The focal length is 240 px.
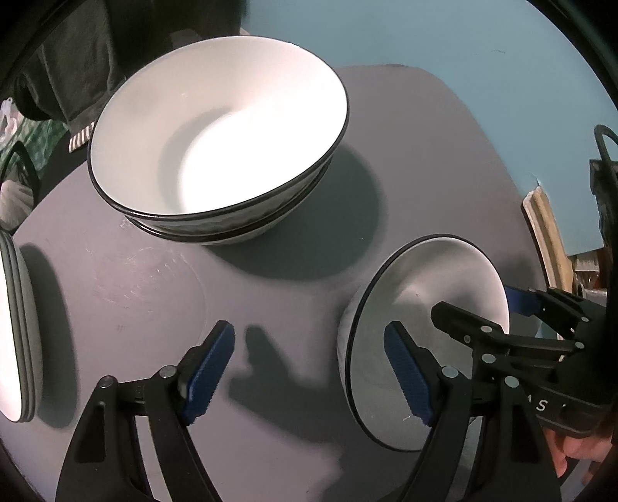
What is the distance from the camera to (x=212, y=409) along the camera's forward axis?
4.61 inches

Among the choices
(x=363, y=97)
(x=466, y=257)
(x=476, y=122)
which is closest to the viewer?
(x=466, y=257)

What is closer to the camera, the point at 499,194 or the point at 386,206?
the point at 386,206

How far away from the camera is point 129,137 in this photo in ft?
0.308

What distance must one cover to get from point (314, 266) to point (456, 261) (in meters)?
0.086

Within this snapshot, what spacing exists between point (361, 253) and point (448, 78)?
31.7 centimetres

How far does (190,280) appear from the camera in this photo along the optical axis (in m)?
0.130

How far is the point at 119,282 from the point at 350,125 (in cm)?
20.9

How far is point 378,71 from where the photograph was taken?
0.656ft

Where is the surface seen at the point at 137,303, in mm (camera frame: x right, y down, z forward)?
(-108, 27, 121)

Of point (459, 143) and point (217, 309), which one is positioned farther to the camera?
point (459, 143)

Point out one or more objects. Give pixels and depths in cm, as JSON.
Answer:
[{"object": "table", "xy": [406, 128], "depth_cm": 18.5}]

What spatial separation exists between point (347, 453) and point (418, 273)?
13.3 cm

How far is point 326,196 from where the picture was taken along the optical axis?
0.155 m

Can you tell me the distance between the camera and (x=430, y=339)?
13.5 cm

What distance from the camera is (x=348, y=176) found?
161 millimetres

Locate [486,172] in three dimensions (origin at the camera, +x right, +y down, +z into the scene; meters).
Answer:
(0.203, -0.100, 0.200)

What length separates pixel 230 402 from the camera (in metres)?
0.120
